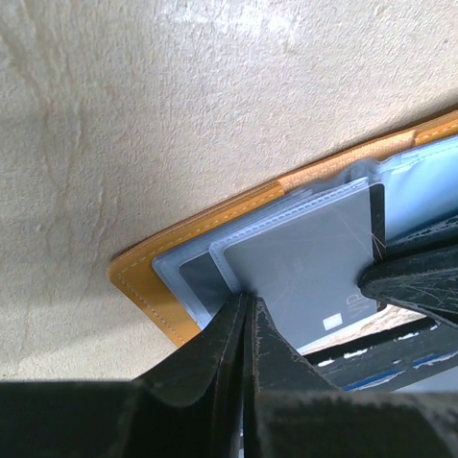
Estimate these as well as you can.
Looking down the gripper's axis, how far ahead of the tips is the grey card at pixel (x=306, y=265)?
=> 0.4 in
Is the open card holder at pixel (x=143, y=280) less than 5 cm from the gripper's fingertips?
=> yes
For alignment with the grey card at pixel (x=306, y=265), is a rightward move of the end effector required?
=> yes
